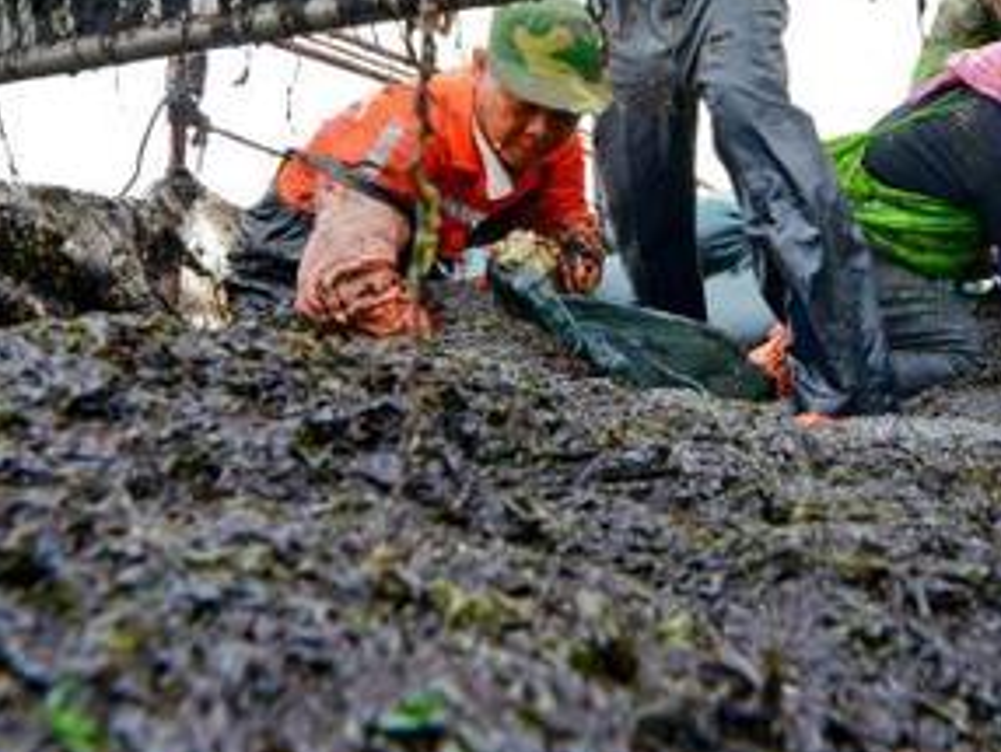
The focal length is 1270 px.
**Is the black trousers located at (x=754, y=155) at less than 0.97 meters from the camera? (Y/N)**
N.

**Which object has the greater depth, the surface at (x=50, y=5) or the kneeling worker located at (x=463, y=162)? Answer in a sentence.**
Of the surface at (x=50, y=5) and the kneeling worker located at (x=463, y=162), the one sitting further away is the kneeling worker located at (x=463, y=162).

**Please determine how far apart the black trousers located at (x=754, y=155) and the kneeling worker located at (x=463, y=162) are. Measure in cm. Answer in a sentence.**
The Euclidean distance from the black trousers located at (x=754, y=155) to the kneeling worker located at (x=463, y=162) measures 61.9 centimeters.

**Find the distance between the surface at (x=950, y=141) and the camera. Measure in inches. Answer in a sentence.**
Looking through the camera, the surface at (x=950, y=141) is about 99.4 inches away.

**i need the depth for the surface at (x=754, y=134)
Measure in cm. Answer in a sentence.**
Relative to the camera, the surface at (x=754, y=134) sits at a depth of 223.4 centimeters.

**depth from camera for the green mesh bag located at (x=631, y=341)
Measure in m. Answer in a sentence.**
The green mesh bag located at (x=631, y=341) has a depth from the camera of 2.367 meters.

